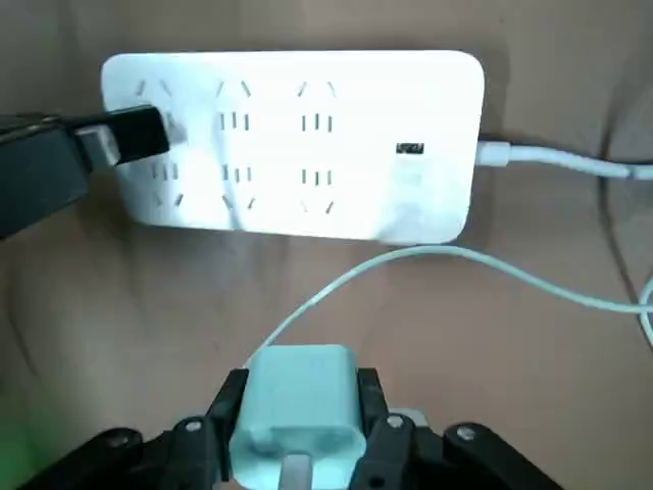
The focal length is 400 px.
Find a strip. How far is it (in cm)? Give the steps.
Location: (356, 93)
Edges: (103, 148), (475, 148)
Span in the image = 475 - 103 = 372 px
Real span ~ 16.1 cm
Distance = focal length * real span / span in the image = 400 * 16.1 / 372 = 17.3 cm
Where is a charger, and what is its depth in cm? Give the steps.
Location: (296, 402)
Edges: (237, 417), (361, 417)
Span in the image = 361 - 237 = 124 px
Real span ~ 3.8 cm
Distance = focal length * real span / span in the image = 400 * 3.8 / 124 = 12.3 cm
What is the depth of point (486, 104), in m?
0.195
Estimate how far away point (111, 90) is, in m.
0.196
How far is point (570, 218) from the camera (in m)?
0.207
